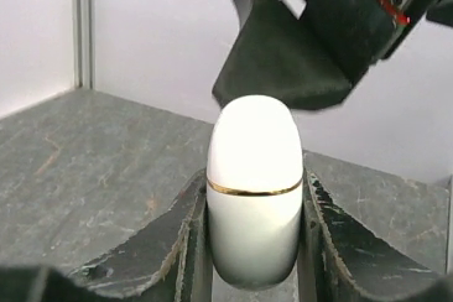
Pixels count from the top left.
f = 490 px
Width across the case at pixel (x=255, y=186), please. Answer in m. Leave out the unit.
0.022

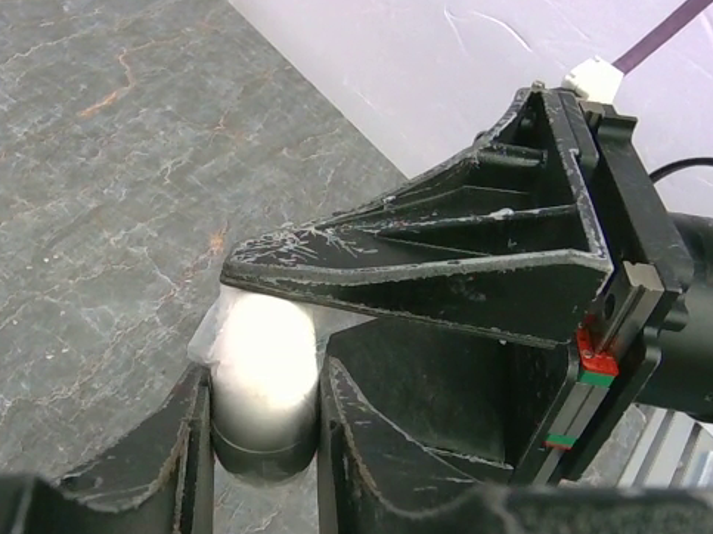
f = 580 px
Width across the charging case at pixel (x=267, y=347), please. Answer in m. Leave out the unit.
0.022

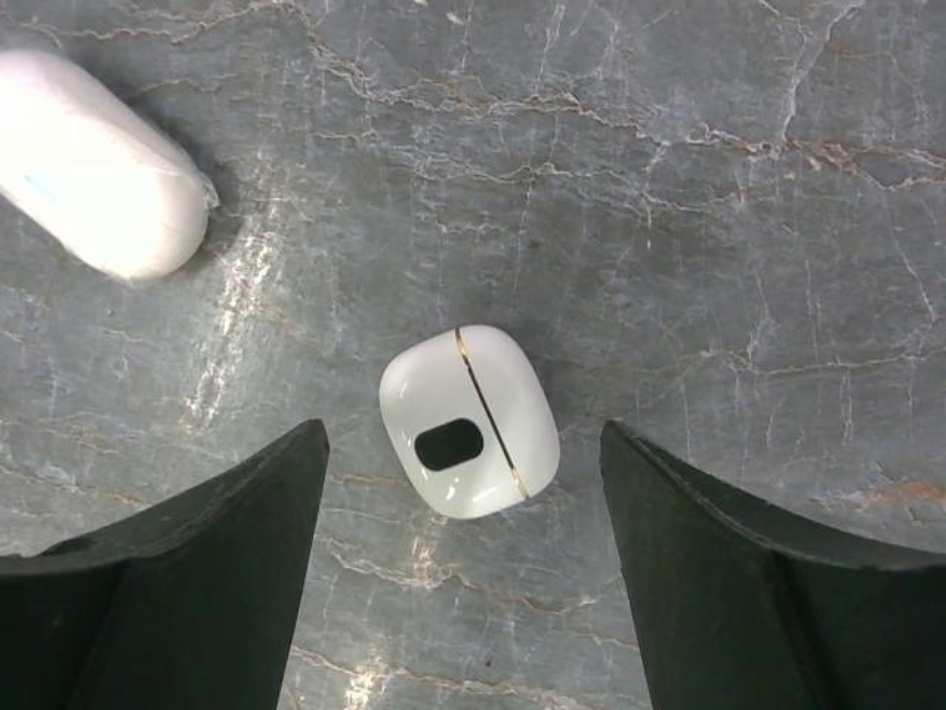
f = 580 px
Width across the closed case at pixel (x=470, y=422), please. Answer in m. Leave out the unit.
0.043

